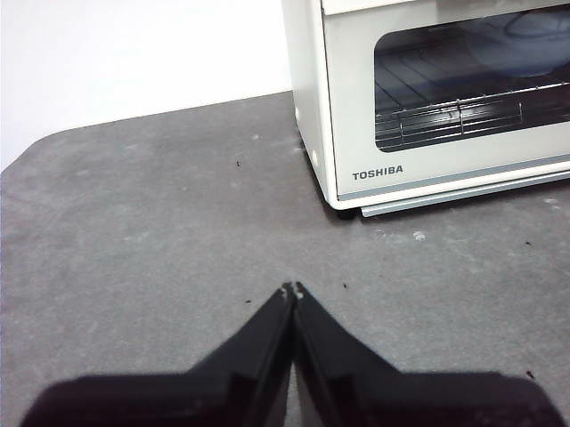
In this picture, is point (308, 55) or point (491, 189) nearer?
point (308, 55)

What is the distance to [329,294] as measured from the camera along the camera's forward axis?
0.292 metres

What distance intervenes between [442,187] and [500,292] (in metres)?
0.098

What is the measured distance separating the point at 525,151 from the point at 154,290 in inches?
12.53

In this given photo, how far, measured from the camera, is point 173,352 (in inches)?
10.56

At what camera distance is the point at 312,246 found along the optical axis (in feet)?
1.122

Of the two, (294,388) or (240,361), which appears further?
(294,388)

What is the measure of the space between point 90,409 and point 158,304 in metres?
0.270

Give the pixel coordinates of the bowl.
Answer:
(521, 44)

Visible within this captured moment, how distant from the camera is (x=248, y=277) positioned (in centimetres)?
32.0

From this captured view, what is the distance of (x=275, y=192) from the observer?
426mm

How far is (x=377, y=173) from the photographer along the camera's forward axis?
0.325 m

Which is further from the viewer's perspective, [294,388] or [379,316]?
[379,316]

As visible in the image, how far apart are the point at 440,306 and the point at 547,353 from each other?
63 mm

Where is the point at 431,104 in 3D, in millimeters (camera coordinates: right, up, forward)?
(103, 81, 300)

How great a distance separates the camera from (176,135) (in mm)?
607

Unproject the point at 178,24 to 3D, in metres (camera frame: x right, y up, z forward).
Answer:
(-0.176, 0.295, 0.632)

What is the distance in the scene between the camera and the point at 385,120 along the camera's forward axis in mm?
302
